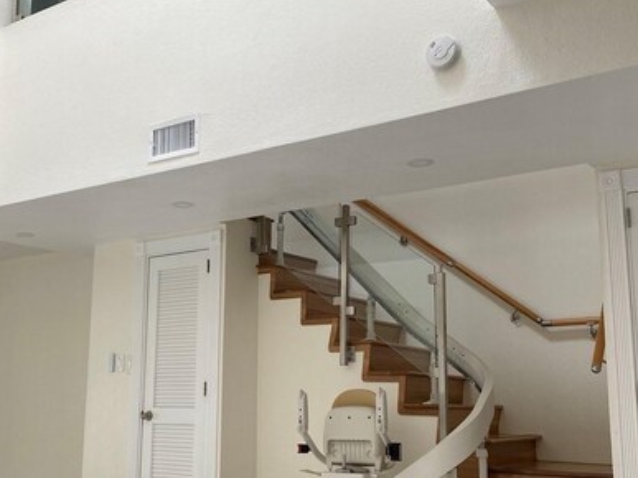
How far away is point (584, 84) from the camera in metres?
3.27

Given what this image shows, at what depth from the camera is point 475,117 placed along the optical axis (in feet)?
11.9

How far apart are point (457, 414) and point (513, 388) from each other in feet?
3.25

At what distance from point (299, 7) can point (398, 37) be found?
2.14ft

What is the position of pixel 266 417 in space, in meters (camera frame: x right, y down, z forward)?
(-0.42, 1.42, 5.98)

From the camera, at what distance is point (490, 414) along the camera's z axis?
15.6 ft

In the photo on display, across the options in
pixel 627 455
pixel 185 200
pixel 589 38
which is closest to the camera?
pixel 589 38

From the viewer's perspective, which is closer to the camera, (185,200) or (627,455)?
(627,455)

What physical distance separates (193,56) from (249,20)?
43 centimetres

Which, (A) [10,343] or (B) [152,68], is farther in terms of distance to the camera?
(A) [10,343]

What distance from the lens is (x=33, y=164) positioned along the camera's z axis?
507cm

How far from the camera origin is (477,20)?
348 cm

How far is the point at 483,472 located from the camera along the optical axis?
483cm

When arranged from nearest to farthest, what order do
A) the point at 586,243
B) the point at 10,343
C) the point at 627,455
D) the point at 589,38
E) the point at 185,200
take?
the point at 589,38 < the point at 627,455 < the point at 185,200 < the point at 586,243 < the point at 10,343

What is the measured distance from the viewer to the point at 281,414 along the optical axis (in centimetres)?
593

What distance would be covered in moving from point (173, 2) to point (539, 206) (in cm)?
343

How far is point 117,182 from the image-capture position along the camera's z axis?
468 centimetres

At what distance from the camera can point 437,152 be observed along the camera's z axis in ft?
13.5

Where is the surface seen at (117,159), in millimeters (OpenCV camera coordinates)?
(-1256, -500, 4683)

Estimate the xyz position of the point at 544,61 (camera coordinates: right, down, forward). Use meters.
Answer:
(0.93, -0.73, 3.27)

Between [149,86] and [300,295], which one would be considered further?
[300,295]

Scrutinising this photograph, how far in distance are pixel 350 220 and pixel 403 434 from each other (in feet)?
5.37

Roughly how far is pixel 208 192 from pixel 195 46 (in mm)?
943
